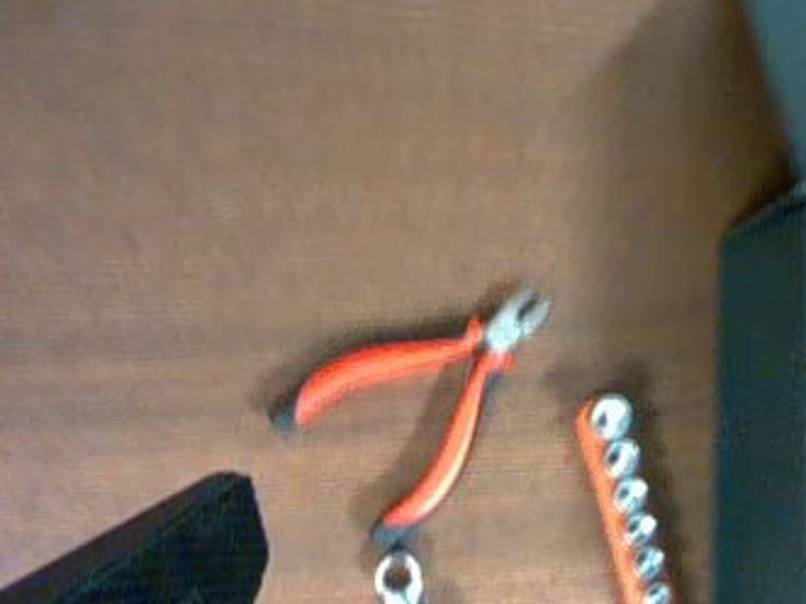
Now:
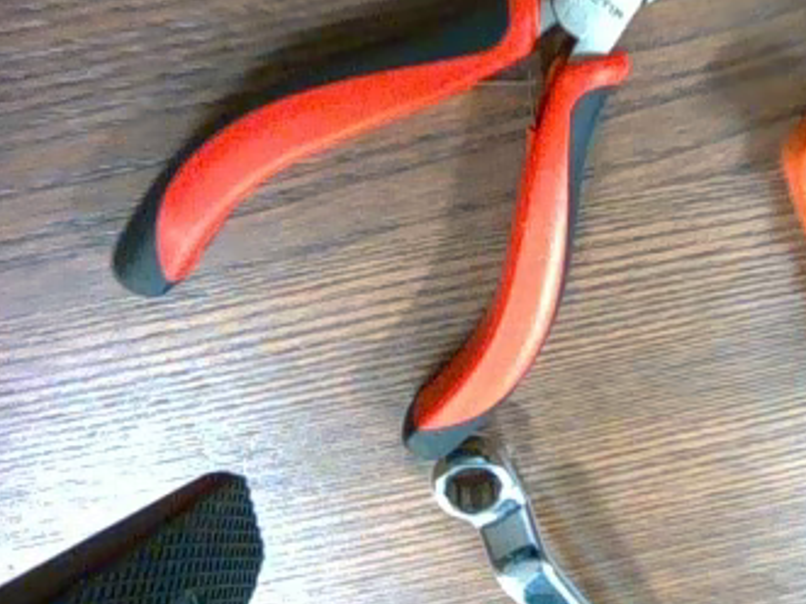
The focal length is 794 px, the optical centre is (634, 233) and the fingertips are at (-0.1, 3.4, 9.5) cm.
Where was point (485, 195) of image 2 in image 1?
[436, 415]
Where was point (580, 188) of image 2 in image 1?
[481, 415]
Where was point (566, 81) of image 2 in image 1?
[484, 363]
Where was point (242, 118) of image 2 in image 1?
[350, 356]
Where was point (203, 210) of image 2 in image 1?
[319, 393]
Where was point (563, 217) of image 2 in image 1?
[472, 425]
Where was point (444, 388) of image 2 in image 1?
[398, 505]
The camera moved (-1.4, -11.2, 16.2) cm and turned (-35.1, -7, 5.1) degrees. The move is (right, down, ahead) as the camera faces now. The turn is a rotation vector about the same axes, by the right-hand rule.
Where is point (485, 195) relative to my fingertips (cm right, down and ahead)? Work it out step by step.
Match in image 1: (436, 415)
Lens distortion: small
Corrected for the turn = (436, 415) rotated by (35.1, 7, -5.1) degrees = (527, -76)
Parallax in y = -76 - 195 = -271 px
Pixels from centre = -76 - 233 = -309 px
Depth = (focal length * move down - pixels from centre * move ahead) / parallax = (794 * (-11.2) - (-309) * 16.2) / (-271) = (-8892.8 - (-5005.8)) / (-271) = -3887 / (-271) = 14.3 cm
Right of the camera = (x - centre x) * depth / focal length = (485 - 634) * 14.3 / 794 = -2.7 cm
Down from the camera = (y - centre y) * depth / focal length = (195 - 233) * 14.3 / 794 = -0.7 cm
Offset = (right, down, depth) - fingertips = (-2.7, -0.7, 14.3) - (-0.1, 3.4, 9.5) = (-2.6, -4.1, 4.8) cm
Between the fingers? no
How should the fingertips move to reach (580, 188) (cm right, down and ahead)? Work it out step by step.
Match in image 1: (481, 415)
Lens distortion: small
Corrected for the turn = (481, 415) rotated by (35.1, 7, -5.1) degrees = (572, -80)
Parallax in y = -80 - 188 = -268 px
Pixels from centre = -80 - 233 = -313 px
Depth = (focal length * move down - pixels from centre * move ahead) / parallax = (794 * (-11.2) - (-313) * 16.2) / (-268) = (-8892.8 - (-5070.6)) / (-268) = -3822.2 / (-268) = 14.3 cm
Right of the camera = (x - centre x) * depth / focal length = (580 - 634) * 14.3 / 794 = -1.0 cm
Down from the camera = (y - centre y) * depth / focal length = (188 - 233) * 14.3 / 794 = -0.8 cm
Offset = (right, down, depth) - fingertips = (-1.0, -0.8, 14.3) - (-0.1, 3.4, 9.5) = (-0.9, -4.2, 4.8) cm
Between the fingers? no
